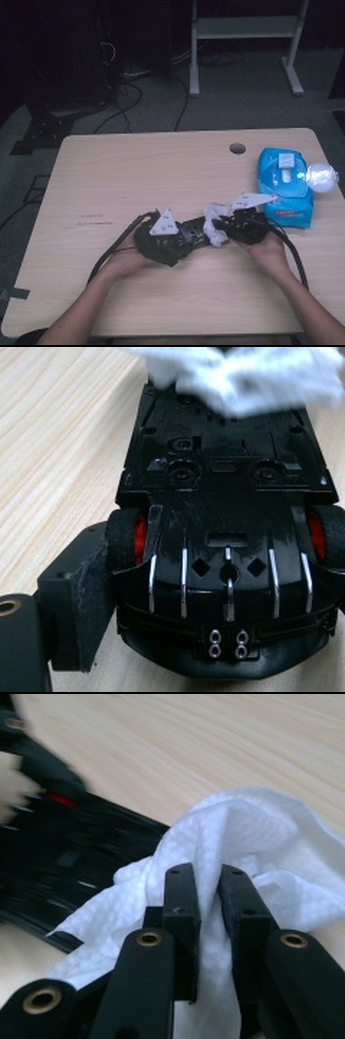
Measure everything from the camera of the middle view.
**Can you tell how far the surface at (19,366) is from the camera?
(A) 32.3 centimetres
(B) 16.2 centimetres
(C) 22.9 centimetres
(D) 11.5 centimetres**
(C)

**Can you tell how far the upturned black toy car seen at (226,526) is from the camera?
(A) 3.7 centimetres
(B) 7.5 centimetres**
(B)

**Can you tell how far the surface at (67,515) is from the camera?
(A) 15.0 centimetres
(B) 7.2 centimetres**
(A)

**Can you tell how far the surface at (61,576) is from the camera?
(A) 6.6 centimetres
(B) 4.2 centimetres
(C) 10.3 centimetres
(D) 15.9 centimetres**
(A)

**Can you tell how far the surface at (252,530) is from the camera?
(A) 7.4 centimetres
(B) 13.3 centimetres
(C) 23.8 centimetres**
(A)

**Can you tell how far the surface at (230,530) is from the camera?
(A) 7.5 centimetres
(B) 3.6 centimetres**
(A)

